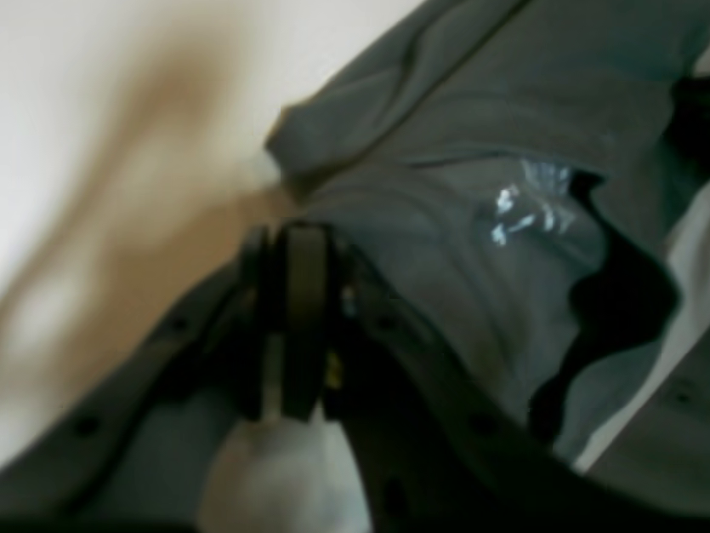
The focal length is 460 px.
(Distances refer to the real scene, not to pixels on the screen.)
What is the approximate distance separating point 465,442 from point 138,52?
11.8 cm

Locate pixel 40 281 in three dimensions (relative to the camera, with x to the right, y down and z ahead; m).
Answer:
(-0.081, 0.004, 0.109)

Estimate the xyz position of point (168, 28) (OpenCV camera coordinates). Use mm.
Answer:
(-49, -63, 119)

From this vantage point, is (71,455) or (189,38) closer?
(71,455)

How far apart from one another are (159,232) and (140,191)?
12 millimetres

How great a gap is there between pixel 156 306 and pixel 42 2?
0.081 metres

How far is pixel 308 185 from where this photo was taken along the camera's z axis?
144mm

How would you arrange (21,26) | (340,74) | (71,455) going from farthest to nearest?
(340,74) > (21,26) > (71,455)

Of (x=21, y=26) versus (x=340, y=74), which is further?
(x=340, y=74)

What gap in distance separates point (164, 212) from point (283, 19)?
0.067 meters

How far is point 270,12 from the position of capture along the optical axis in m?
0.134

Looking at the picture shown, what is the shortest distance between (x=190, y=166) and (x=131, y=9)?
0.041m

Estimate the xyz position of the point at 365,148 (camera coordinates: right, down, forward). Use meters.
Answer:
(0.003, -0.038, 0.154)

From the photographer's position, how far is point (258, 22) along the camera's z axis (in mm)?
133

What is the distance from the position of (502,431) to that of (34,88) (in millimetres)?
123

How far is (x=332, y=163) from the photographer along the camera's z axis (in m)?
0.147

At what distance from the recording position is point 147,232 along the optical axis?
0.123 meters

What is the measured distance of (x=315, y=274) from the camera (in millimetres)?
99

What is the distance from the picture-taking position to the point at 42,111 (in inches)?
4.12

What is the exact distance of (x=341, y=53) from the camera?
14.8 centimetres

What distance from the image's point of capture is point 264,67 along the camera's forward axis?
0.444ft

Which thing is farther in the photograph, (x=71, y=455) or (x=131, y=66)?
(x=131, y=66)

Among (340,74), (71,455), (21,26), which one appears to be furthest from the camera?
(340,74)
